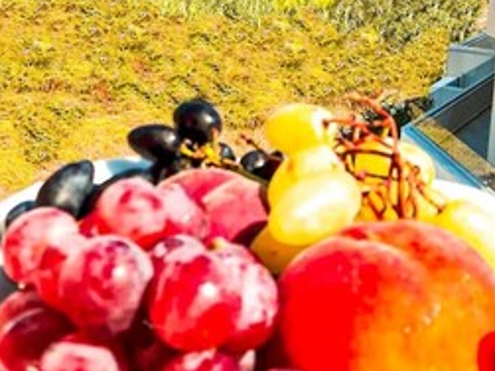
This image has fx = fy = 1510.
[request] Does the red grape at (194, 300) measure wider than 0.01m across?
[reply] Yes
[request] Compute the depth of the green grape at (314, 208) in camera coordinates. Roughly is fine.
[reply] Somewhere near 0.35m.
